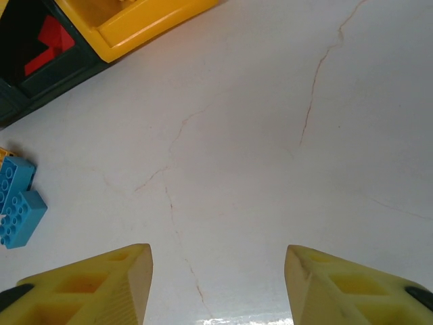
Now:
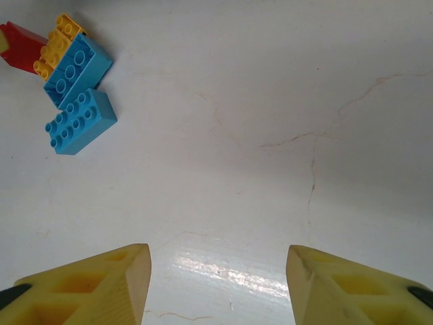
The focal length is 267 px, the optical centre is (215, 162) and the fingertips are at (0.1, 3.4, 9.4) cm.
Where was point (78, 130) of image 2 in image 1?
[18, 225]
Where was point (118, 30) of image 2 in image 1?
[33, 144]
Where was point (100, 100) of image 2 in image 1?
[31, 197]
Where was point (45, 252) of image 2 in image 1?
out of view
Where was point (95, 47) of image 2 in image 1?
[18, 161]
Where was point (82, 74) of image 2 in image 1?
[12, 183]
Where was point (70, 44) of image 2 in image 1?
[2, 165]
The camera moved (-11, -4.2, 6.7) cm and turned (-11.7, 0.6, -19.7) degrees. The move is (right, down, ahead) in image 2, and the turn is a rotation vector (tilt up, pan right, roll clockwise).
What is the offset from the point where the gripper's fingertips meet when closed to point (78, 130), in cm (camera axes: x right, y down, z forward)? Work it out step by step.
Match in image 1: (18, 225)
Lens distortion: small
Corrected for the turn = (18, 225) rotated by (11.7, -0.6, 19.7) degrees = (13, 100)
Shift in x = 13 − 78 = -65 px
Pixels from centre = 13 − 215 = -202 px
Depth = (focal length × move right − pixels from centre × move ahead) ÷ shift = (267 × (-11) − (-202) × 6.7) ÷ (-65) = (-2937 − (-1353.4)) ÷ (-65) = -1583.6 ÷ (-65) = 24.4 cm
Right of the camera = (x − centre x) × depth ÷ focal length = (78 − 215) × 24.4 ÷ 267 = -12.5 cm
Down from the camera = (y − centre y) × depth ÷ focal length = (130 − 162) × 24.4 ÷ 267 = -2.9 cm
Offset = (right, down, depth) − fingertips = (-12.5, -2.9, 24.4) − (0.1, 3.4, 9.4) = (-12.6, -6.3, 15.0) cm
Between the fingers? no
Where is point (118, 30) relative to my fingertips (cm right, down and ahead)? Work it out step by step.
Match in image 1: (33, 144)
Lens distortion: small
Corrected for the turn = (33, 144) rotated by (11.7, -0.6, 19.7) degrees = (45, 22)
Shift in x = 45 − 118 = -73 px
Pixels from centre = 45 − 215 = -170 px
Depth = (focal length × move right − pixels from centre × move ahead) ÷ shift = (267 × (-11) − (-170) × 6.7) ÷ (-73) = (-2937 − (-1139)) ÷ (-73) = -1798 ÷ (-73) = 24.6 cm
Right of the camera ≈ -9.1 cm
Down from the camera ≈ -12.3 cm
Offset = (right, down, depth) − fingertips = (-9.1, -12.3, 24.6) − (0.1, 3.4, 9.4) = (-9.2, -15.7, 15.2) cm
Between the fingers? no
